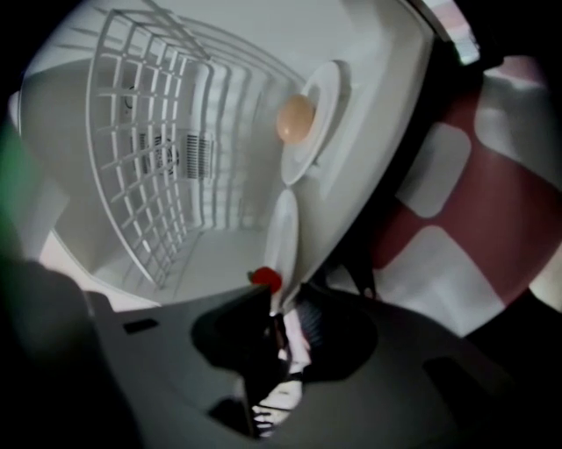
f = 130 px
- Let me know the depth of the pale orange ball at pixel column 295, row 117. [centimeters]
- Its depth is about 12.0 cm.
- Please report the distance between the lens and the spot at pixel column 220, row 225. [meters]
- Roughly 0.325 m from the viewpoint.
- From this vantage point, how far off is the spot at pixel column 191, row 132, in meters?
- The spot at pixel column 191, row 132 sits about 0.189 m away.
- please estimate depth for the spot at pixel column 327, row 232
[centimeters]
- 10.9 cm or so.
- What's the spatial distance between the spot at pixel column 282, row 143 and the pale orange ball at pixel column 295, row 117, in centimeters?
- About 11.9 cm apart.
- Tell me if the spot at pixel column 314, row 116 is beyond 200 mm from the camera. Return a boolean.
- false
